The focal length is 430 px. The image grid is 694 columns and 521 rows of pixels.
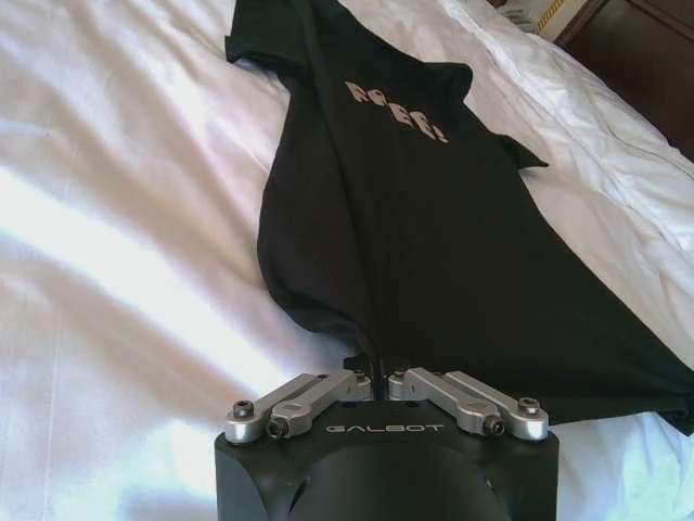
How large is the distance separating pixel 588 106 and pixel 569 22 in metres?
1.397

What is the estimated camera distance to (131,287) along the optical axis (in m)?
0.226

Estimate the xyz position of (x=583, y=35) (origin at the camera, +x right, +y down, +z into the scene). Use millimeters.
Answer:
(1151, -1134, 2077)

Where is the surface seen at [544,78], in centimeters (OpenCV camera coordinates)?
(52.0, -49.9, 112.6)

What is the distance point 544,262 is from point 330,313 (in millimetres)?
311

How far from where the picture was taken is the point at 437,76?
634 mm

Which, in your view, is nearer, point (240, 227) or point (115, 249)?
point (115, 249)

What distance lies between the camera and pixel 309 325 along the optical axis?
252mm

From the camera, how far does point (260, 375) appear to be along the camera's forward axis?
9.06 inches

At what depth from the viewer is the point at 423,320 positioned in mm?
320

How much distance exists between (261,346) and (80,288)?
9.6 cm

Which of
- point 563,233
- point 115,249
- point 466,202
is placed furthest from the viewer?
point 563,233

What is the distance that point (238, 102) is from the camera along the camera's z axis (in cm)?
38.0

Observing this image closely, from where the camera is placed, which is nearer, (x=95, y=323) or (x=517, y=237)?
(x=95, y=323)

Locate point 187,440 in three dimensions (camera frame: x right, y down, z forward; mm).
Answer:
(-75, 80, 197)

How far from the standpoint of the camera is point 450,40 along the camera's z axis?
102.1 centimetres

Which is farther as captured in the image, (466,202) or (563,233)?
(563,233)

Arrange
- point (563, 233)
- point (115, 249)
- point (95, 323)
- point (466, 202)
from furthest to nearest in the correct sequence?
point (563, 233), point (466, 202), point (115, 249), point (95, 323)

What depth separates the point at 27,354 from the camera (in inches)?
7.34

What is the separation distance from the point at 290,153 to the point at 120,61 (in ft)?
0.512

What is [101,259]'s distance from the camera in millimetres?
227

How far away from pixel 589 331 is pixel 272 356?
334 millimetres
